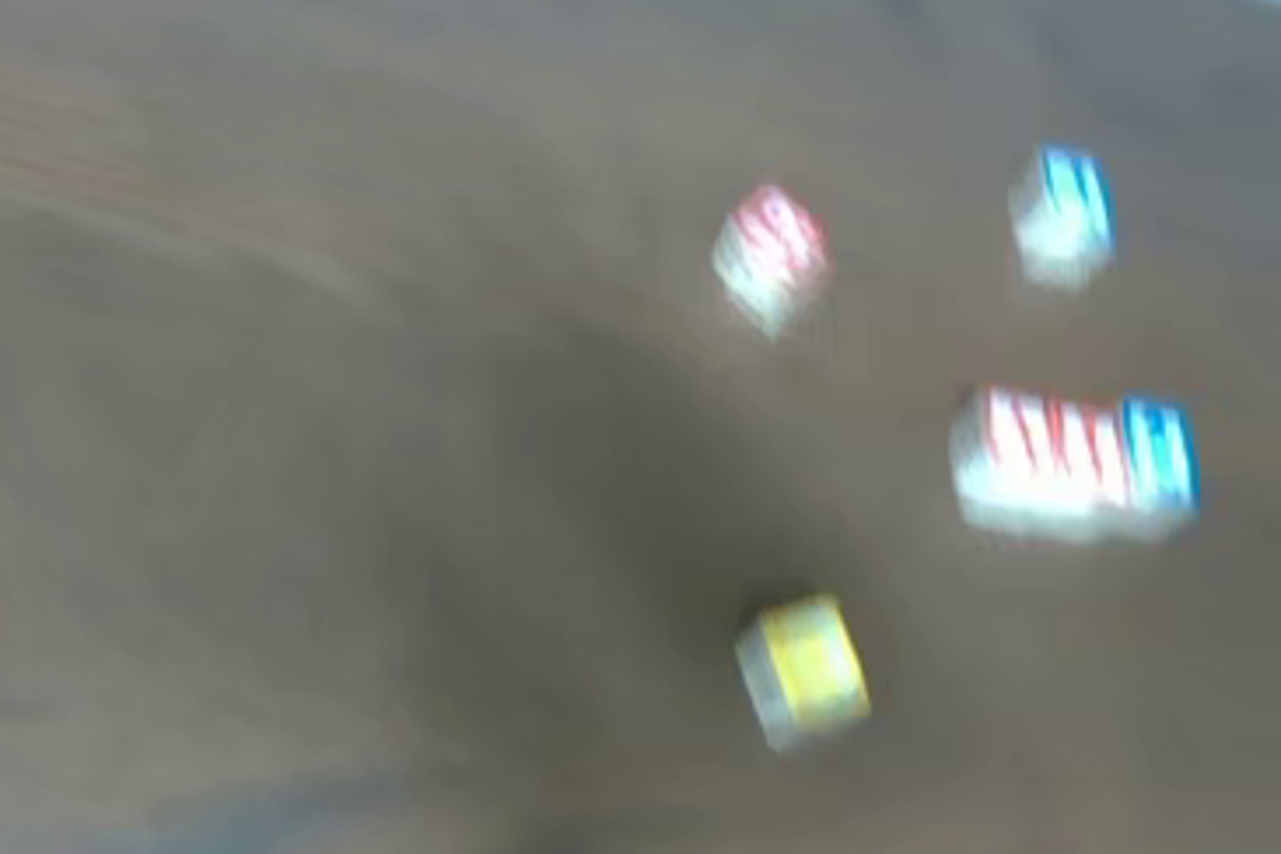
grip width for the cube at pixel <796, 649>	4.1 cm
